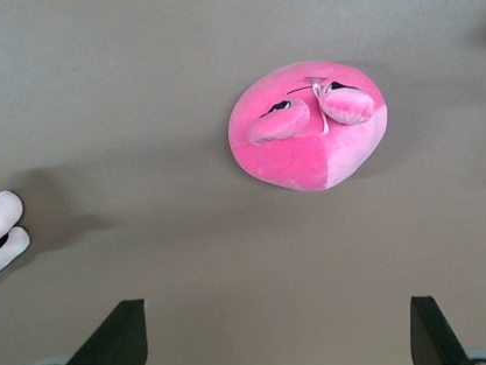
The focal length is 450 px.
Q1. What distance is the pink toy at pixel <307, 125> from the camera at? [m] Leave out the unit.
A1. 0.450

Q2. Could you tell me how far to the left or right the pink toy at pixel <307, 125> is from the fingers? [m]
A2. right: 0.012

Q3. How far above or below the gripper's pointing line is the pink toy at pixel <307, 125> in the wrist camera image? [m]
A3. up: 0.042

